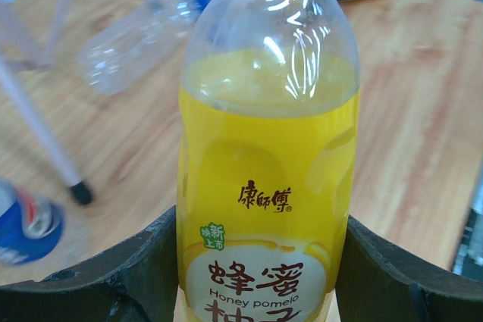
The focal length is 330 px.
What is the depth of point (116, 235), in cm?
34.2
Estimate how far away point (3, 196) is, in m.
0.210
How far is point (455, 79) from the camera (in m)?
0.452
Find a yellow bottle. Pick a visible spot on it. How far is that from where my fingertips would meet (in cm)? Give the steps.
Where the fingertips would meet: at (259, 214), depth ≈ 14.9 cm
Yellow bottle: at (269, 98), depth ≈ 8.0 cm
Forward = object depth − fingertip depth = 8.0 − 14.9 = -6.9 cm
Right of the fingertips ≈ 0.3 cm
Down from the fingertips ≈ -3.6 cm
Distance = √(forward² + right² + down²) = √((-6.9)² + 0.3² + (-3.6)²) = 7.8 cm
